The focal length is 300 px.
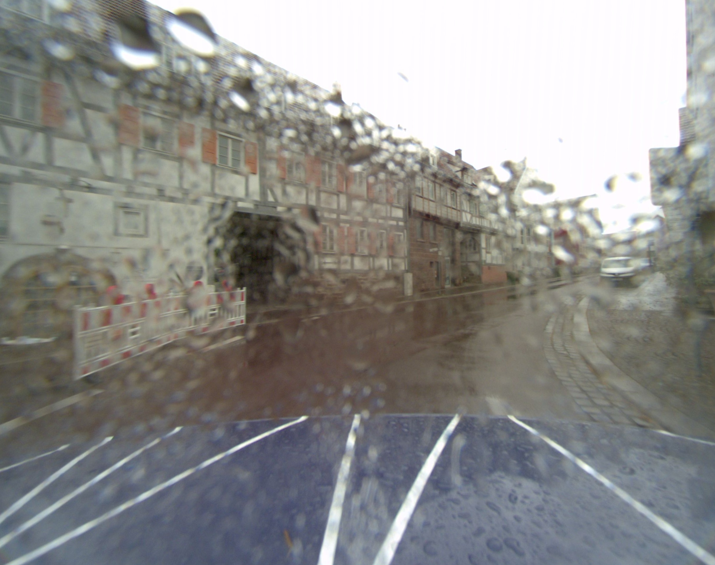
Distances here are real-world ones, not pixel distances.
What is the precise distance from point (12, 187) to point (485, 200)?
25.6 meters

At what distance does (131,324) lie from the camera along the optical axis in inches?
200

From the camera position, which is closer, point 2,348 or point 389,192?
point 2,348

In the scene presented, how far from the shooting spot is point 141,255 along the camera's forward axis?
8.42m

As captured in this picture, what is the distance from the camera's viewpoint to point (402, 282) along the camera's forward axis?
16.1m

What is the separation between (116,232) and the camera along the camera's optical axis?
811cm

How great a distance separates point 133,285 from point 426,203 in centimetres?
1487

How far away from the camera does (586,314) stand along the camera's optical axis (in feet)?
27.4

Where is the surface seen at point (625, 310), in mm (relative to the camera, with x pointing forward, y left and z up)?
(8672, -7768, -782)

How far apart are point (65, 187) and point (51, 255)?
169cm

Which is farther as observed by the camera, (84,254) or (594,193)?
(594,193)

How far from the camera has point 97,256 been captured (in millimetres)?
7794

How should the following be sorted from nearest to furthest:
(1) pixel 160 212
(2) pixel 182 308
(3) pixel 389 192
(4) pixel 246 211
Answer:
(2) pixel 182 308 < (1) pixel 160 212 < (4) pixel 246 211 < (3) pixel 389 192

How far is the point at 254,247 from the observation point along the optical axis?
1608 centimetres

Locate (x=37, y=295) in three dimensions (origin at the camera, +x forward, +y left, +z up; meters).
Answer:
(7.13, 7.57, -0.29)

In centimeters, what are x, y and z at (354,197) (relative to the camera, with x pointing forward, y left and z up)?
(1368, 14, 400)

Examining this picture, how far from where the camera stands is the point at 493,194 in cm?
2495

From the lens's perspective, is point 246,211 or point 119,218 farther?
point 246,211

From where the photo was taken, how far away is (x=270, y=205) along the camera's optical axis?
10962 millimetres

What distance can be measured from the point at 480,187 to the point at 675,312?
1754 centimetres

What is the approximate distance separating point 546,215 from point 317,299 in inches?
1466

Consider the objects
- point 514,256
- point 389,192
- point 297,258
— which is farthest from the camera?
point 514,256

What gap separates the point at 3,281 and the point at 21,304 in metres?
0.61
